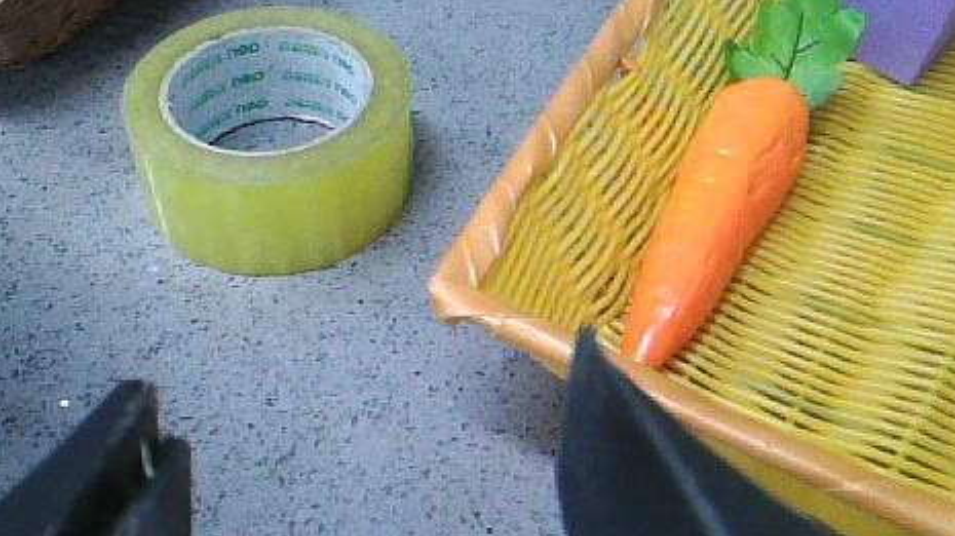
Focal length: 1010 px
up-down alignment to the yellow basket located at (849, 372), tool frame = 0.106 meters down
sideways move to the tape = 0.021 meters left
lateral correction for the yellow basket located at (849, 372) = right
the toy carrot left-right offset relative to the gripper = 0.131 meters right
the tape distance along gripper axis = 0.233 meters
